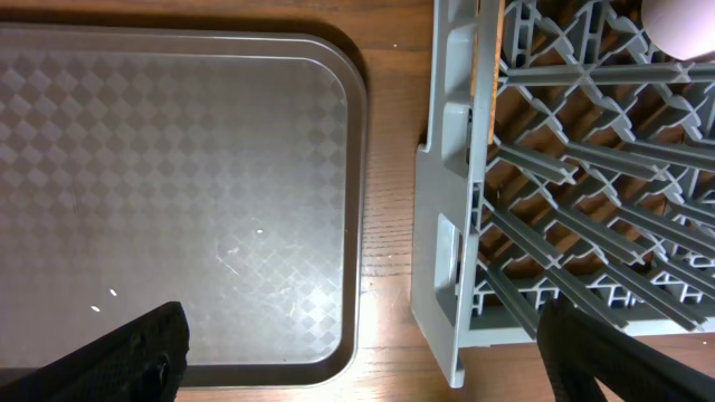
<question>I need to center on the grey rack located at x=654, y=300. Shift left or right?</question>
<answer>Right</answer>
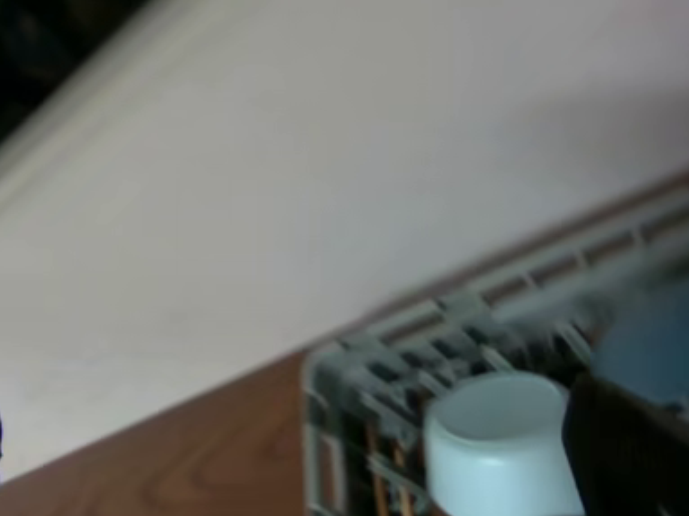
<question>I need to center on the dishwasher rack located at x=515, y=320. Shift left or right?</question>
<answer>Right</answer>
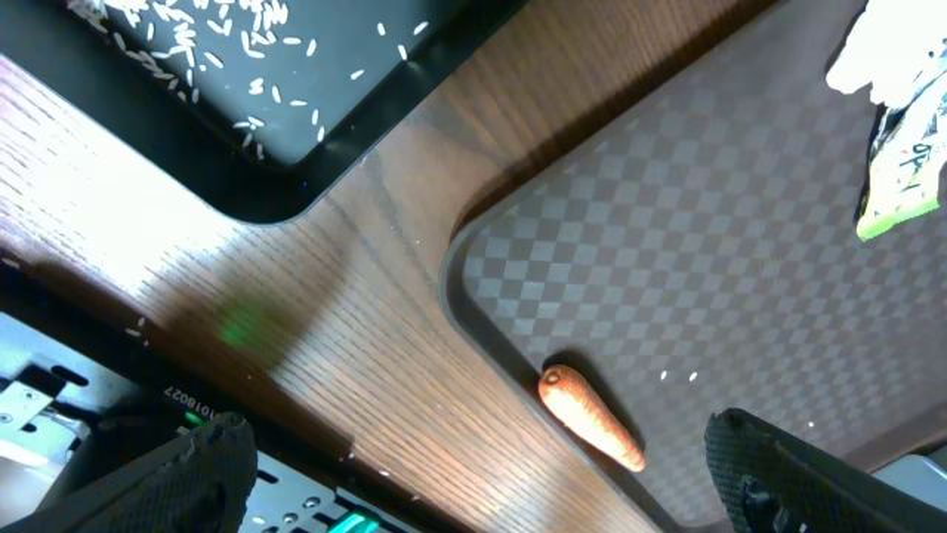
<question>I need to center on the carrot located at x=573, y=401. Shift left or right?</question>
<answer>Right</answer>
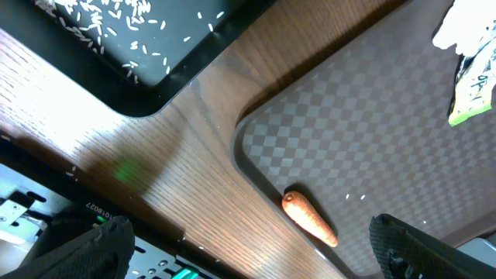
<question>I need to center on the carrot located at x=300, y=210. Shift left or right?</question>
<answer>Right</answer>
